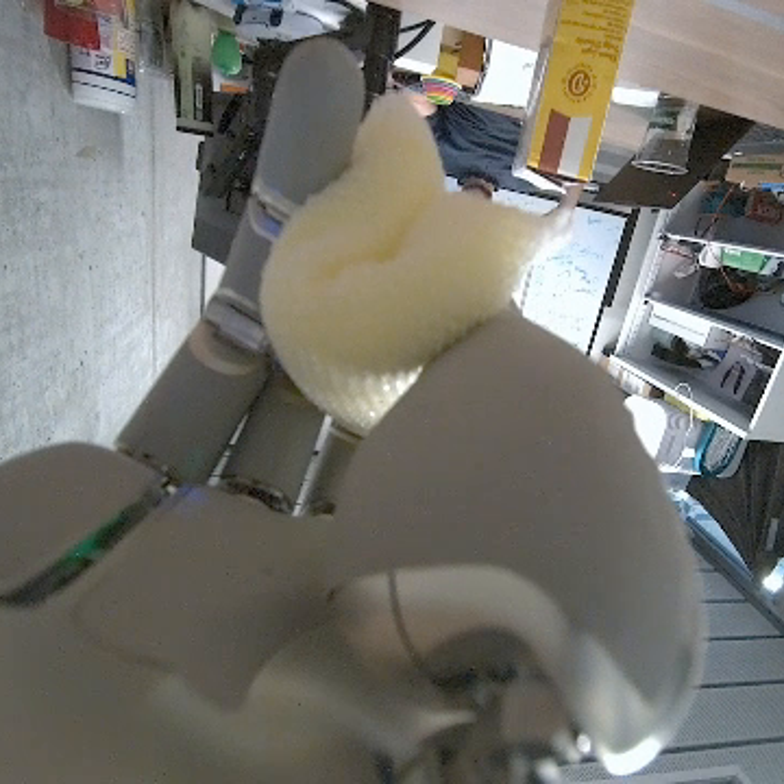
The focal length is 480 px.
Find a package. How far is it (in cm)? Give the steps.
Position in the image: (573, 109)
Edge pixels: (535, 76), (611, 93)
Size in the image = sqrt((611 - 535)^2 + (93 - 76)^2) = 78 px
Real size ≈ 4.9 cm
Depth = focal length * real size / size in the image = 480 * 4.9 / 78 = 30.2 cm
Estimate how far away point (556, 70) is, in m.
0.305
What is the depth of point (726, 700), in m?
1.798
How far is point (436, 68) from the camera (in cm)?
84.2
